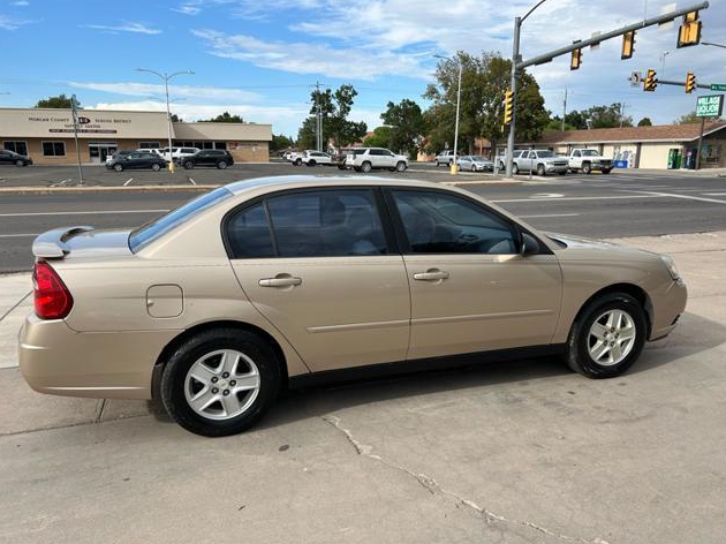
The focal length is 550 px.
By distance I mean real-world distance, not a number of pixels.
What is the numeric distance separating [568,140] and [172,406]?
235 ft

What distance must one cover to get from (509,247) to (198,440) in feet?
7.85

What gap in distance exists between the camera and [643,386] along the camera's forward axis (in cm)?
414

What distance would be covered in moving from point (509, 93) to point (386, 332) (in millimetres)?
27824

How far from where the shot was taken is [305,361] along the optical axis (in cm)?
342

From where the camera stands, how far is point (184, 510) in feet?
8.70

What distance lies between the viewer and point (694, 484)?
2.92 metres

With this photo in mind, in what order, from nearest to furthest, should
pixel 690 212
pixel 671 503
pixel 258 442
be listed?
pixel 671 503 < pixel 258 442 < pixel 690 212

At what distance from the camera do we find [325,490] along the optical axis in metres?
2.82

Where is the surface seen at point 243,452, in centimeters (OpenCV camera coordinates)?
(-69, 104, 317)

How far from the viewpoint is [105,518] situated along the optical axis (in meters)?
2.58

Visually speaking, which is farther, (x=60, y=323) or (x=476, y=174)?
(x=476, y=174)

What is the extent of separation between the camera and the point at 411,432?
3395 mm

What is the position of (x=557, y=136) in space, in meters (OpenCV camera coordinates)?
(25.12, -17.53, 71.35)

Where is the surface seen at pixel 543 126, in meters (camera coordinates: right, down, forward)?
(21.29, -17.22, 65.10)

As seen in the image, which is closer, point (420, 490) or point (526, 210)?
point (420, 490)

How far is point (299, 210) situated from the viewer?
11.3 ft

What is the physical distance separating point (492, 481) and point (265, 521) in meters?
1.19

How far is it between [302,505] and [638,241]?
9.99 metres

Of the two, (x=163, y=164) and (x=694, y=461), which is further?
(x=163, y=164)

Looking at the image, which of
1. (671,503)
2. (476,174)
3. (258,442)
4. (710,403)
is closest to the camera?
(671,503)

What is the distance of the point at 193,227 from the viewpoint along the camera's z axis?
3259 millimetres

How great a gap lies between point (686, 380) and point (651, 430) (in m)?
1.06
